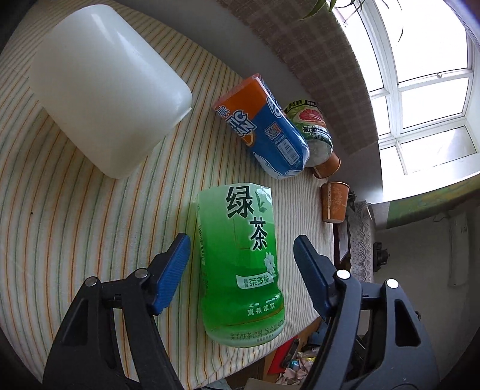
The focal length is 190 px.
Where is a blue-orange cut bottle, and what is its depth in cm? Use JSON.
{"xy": [264, 126], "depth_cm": 18.2}
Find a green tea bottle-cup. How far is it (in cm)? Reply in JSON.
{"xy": [240, 264], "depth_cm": 11.1}
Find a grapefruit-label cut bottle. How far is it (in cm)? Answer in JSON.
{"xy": [312, 129], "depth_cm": 25.5}
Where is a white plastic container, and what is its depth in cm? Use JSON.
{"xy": [105, 90], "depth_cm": 5.4}
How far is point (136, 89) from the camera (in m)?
0.063
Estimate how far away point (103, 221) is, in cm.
9.6
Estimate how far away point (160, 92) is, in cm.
7.1
